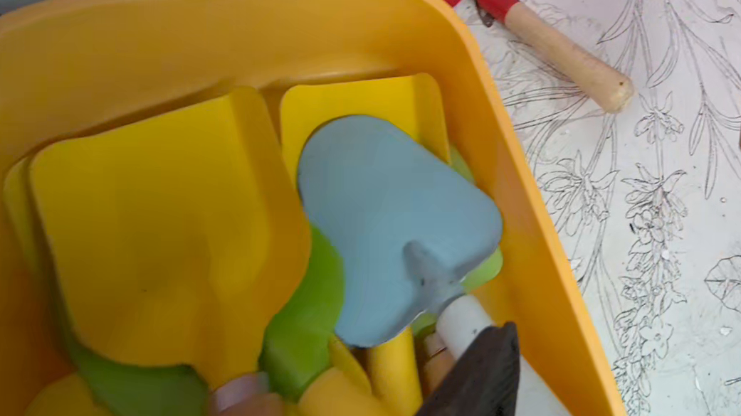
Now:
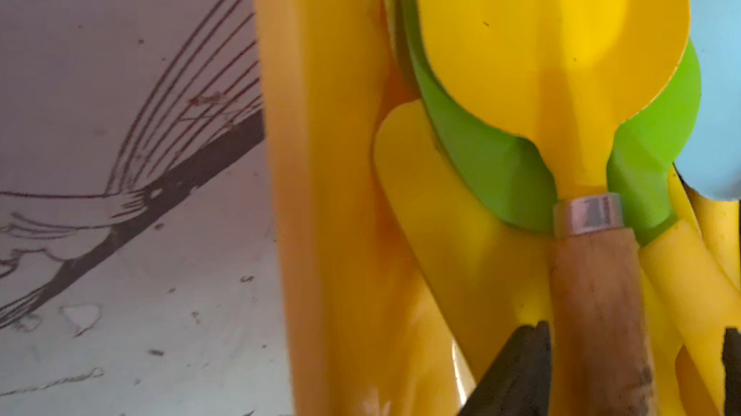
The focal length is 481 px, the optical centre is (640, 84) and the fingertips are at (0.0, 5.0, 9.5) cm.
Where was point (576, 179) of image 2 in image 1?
[222, 376]
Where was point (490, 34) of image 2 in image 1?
[149, 297]
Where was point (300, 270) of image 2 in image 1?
out of view
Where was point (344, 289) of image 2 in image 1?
out of view
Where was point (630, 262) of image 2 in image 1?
out of view
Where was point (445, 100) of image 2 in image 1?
[102, 363]
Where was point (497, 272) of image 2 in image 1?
out of view
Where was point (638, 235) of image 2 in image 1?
[286, 395]
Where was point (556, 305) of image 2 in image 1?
out of view
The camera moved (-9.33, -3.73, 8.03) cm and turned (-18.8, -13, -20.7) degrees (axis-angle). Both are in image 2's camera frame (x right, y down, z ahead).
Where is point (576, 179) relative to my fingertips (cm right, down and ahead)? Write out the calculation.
In image 1: (222, 376)
Lens distortion: small
With the camera's turn undone = (222, 376) rotated by (18.8, 13, 20.7) degrees = (374, 59)
Shift in x = 374 - 576 = -202 px
Pixels from centre = 374 - 640 = -266 px
Depth = (focal length · move right - pixels from centre · move ahead) / shift = (481 · (-9.33) - (-266) · 8.03) / (-202) = (-4487.73 - (-2135.98)) / (-202) = -2351.75 / (-202) = 11.6 cm
Right of the camera = (x - centre x) · depth / focal length = (576 - 640) · 11.6 / 481 = -1.5 cm
Down from the camera = (y - centre y) · depth / focal length = (179 - 84) · 11.6 / 481 = 2.3 cm
Offset = (right, down, depth) - fingertips = (-1.5, 2.3, 11.6) - (0.0, 5.0, 9.5) = (-1.5, -2.7, 2.1) cm
Would closing now pinch that exact spot? no
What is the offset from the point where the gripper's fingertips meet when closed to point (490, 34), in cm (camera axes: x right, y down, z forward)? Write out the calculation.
In image 1: (149, 297)
Lens distortion: small
With the camera's turn undone = (149, 297) rotated by (18.8, 13, 20.7) degrees = (333, -21)
Shift in x = 333 - 490 = -157 px
Pixels from centre = 333 - 640 = -307 px
Depth = (focal length · move right - pixels from centre · move ahead) / shift = (481 · (-9.33) - (-307) · 8.03) / (-157) = (-4487.73 - (-2465.21)) / (-157) = -2022.52 / (-157) = 12.9 cm
Right of the camera = (x - centre x) · depth / focal length = (490 - 640) · 12.9 / 481 = -4.0 cm
Down from the camera = (y - centre y) · depth / focal length = (34 - 84) · 12.9 / 481 = -1.3 cm
Offset = (right, down, depth) - fingertips = (-4.0, -1.3, 12.9) - (0.0, 5.0, 9.5) = (-4.0, -6.3, 3.4) cm
Would closing now pinch that exact spot? no
